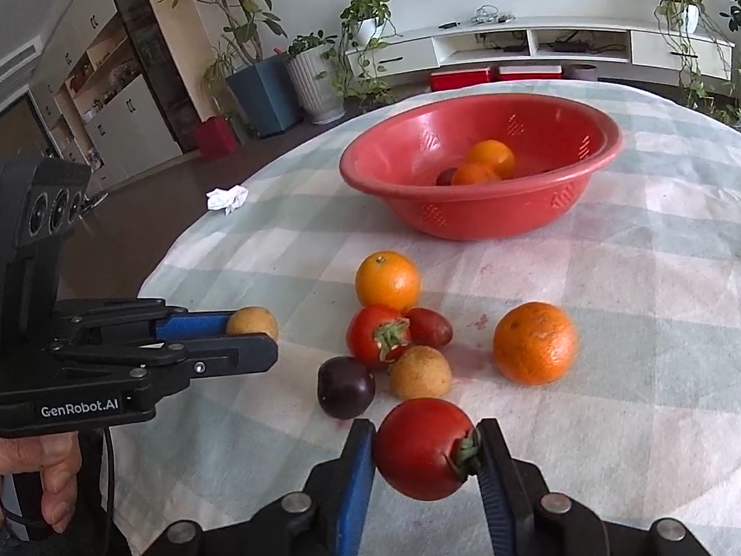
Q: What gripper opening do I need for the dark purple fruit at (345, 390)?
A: roughly 1.1 inches
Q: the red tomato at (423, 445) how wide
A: roughly 1.1 inches
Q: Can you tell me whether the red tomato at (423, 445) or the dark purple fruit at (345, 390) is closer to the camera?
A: the red tomato
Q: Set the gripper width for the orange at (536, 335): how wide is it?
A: roughly 1.5 inches
